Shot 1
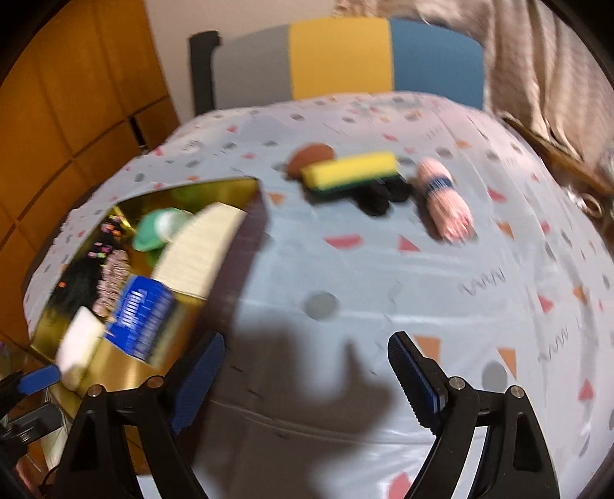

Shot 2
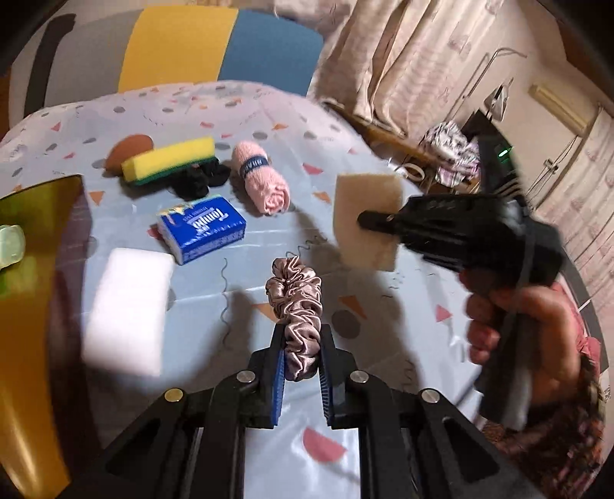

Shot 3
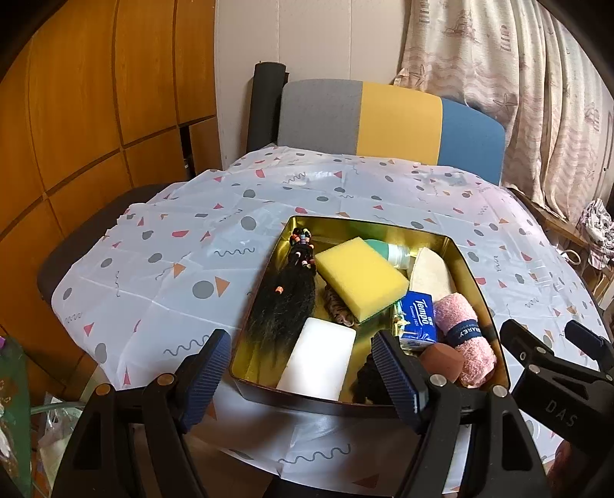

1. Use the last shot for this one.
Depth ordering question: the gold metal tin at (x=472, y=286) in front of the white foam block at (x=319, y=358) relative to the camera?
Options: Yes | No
No
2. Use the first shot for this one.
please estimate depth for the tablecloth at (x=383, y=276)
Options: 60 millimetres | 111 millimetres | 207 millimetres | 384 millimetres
207 millimetres
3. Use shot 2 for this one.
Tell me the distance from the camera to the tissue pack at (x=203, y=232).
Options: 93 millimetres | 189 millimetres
189 millimetres
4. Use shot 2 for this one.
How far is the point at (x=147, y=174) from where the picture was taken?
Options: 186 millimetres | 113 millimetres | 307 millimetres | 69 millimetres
186 millimetres
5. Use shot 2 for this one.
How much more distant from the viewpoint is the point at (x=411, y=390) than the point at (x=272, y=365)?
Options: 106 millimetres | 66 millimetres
106 millimetres
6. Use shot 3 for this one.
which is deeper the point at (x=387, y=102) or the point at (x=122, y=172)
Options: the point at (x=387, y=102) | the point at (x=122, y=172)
the point at (x=387, y=102)
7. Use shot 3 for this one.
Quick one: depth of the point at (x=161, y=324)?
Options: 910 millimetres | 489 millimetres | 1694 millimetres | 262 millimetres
262 millimetres
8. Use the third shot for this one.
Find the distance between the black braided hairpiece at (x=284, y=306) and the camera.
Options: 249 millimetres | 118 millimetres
249 millimetres
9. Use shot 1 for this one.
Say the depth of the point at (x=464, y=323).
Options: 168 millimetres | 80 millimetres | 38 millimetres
168 millimetres
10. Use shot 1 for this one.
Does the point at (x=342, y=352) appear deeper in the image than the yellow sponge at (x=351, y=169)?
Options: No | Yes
No
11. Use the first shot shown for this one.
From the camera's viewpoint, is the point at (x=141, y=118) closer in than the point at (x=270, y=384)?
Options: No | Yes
No
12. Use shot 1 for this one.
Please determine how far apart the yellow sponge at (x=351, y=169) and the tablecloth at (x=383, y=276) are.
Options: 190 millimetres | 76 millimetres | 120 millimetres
120 millimetres
